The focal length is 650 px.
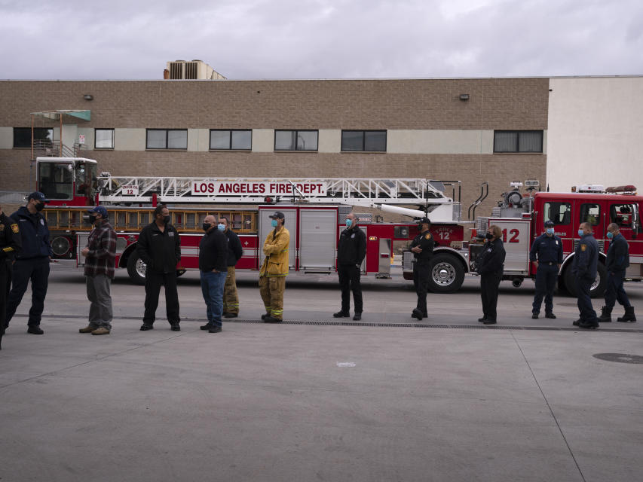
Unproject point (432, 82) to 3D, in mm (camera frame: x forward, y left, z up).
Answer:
(31098, -5278, 7562)

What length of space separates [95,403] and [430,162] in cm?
2719

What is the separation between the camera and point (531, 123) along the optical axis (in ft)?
101

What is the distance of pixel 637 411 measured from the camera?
563cm

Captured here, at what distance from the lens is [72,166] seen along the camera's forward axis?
19.1 meters

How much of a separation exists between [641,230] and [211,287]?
1143cm

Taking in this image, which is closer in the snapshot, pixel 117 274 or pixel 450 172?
pixel 117 274

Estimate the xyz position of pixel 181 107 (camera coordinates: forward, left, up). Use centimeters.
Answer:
(3242, 700, 668)

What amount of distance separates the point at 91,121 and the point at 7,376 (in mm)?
29050

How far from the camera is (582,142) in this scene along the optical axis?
30855mm

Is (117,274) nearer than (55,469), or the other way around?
(55,469)

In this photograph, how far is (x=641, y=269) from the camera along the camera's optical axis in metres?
16.0

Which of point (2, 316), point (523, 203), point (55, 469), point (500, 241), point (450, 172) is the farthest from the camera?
point (450, 172)

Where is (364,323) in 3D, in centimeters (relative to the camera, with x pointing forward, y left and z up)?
(1085, -71, -137)

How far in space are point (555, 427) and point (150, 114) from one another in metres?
30.4

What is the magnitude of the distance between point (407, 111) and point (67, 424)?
92.1ft

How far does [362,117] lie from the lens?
31.5 meters

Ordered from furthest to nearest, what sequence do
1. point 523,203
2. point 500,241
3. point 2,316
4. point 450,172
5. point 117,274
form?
point 450,172
point 117,274
point 523,203
point 500,241
point 2,316

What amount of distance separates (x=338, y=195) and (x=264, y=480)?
586 inches

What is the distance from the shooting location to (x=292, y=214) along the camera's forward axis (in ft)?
56.8

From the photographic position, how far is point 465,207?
3176 centimetres

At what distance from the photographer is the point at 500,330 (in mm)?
10277

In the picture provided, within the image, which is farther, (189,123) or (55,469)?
(189,123)
